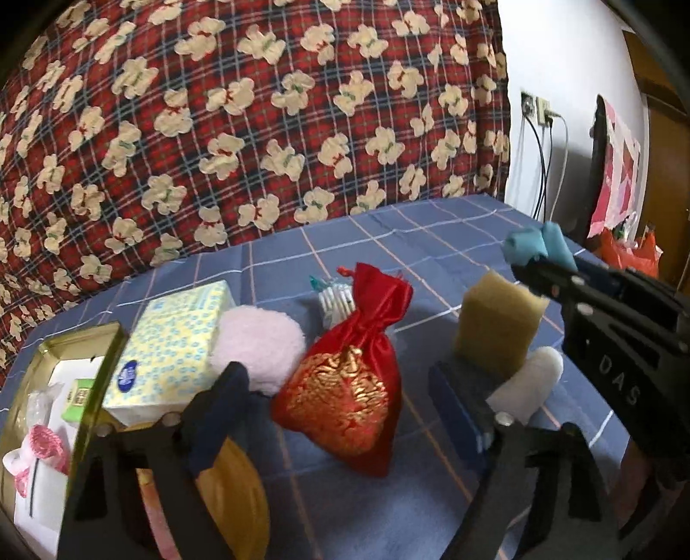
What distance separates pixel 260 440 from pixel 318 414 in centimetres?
5.7

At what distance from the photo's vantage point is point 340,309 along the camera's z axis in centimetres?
20.0

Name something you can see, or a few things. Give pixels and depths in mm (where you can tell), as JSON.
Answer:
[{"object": "tan sponge", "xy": [496, 327], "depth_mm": 150}, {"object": "red satin pouch", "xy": [345, 374], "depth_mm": 126}, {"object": "gold tin", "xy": [86, 345]}, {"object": "pink bow", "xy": [38, 452]}, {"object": "tissue pack", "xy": [172, 345], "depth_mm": 157}, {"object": "pink puff", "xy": [258, 345], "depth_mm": 168}]

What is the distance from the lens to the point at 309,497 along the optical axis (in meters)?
0.119

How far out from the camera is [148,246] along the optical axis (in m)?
0.354

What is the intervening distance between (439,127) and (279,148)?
0.310 m

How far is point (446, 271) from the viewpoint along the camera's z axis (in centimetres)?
29.1

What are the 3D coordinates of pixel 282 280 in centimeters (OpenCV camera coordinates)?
(-6.6, -1.7, 31.1)

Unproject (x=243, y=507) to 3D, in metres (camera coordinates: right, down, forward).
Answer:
(-0.043, 0.096, 0.084)

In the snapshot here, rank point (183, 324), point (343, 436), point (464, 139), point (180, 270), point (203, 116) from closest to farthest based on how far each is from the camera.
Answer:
1. point (343, 436)
2. point (183, 324)
3. point (203, 116)
4. point (180, 270)
5. point (464, 139)

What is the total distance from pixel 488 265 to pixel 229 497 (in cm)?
34.1

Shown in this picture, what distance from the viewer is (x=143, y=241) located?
345 mm

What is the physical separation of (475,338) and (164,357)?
0.716ft

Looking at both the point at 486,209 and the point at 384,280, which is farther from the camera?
the point at 486,209

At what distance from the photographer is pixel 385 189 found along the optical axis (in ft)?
1.524

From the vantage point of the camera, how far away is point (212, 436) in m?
0.072

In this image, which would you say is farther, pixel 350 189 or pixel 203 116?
pixel 350 189

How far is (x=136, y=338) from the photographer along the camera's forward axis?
168 mm
